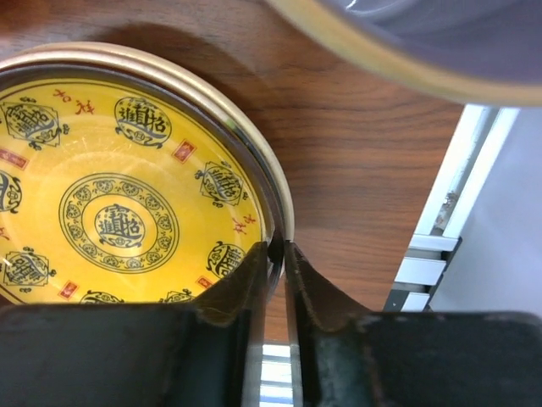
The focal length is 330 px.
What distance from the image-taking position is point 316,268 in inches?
4.22

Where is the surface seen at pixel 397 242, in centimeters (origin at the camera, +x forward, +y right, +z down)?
(18.7, 6.7, 1.9)

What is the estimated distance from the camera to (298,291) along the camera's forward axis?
9.4 centimetres

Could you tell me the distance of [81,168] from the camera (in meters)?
0.140

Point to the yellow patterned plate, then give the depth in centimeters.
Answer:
[118, 220], 15.1 centimeters

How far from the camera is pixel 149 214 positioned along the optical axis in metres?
0.149

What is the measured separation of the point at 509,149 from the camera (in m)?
0.180

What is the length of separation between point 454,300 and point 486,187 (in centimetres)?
8.0

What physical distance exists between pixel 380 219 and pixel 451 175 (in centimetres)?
5.3

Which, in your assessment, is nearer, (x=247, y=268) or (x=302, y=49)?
(x=247, y=268)

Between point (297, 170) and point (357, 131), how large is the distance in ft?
0.111

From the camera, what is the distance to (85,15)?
0.129 m

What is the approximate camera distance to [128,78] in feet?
0.377

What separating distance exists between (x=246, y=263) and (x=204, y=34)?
0.093 meters

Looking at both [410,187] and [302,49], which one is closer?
[302,49]

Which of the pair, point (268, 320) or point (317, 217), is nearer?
point (317, 217)

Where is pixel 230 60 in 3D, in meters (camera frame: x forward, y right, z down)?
(0.138, -0.020, -0.062)

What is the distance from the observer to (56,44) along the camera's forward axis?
0.116 metres
